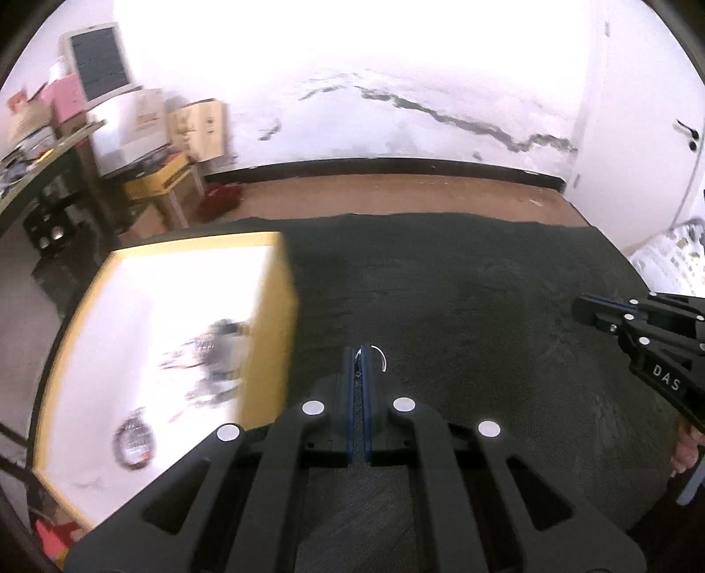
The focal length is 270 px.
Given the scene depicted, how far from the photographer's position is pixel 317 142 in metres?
1.361

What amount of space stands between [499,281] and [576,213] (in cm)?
166.9

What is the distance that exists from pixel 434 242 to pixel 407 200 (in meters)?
1.000

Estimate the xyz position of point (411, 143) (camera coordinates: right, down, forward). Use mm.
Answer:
(333, -809, 1370)

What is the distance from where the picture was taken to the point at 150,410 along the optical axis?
0.711ft

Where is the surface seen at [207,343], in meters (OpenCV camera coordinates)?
(-0.144, 0.058, 0.234)

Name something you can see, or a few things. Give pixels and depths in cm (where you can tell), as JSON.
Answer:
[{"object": "white patterned bag", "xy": [674, 251]}, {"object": "open yellow box", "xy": [168, 353], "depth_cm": 26.8}, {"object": "monitor", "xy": [97, 62]}, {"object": "small silver ring", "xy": [378, 356]}, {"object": "dark patterned cloth", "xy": [463, 309], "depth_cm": 30.4}]

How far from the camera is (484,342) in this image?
27.2 centimetres

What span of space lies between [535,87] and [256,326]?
72.29 inches

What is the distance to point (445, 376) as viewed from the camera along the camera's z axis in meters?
0.249

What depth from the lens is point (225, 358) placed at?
241mm

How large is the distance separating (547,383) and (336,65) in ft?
4.887

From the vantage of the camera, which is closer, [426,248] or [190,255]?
[190,255]

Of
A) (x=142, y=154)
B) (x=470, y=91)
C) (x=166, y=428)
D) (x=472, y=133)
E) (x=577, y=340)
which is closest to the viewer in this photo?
(x=166, y=428)

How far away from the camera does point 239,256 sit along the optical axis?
265mm

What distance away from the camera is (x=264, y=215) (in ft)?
4.140

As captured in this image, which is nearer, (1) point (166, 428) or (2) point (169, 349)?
(1) point (166, 428)

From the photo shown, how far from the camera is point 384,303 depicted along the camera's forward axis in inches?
12.38
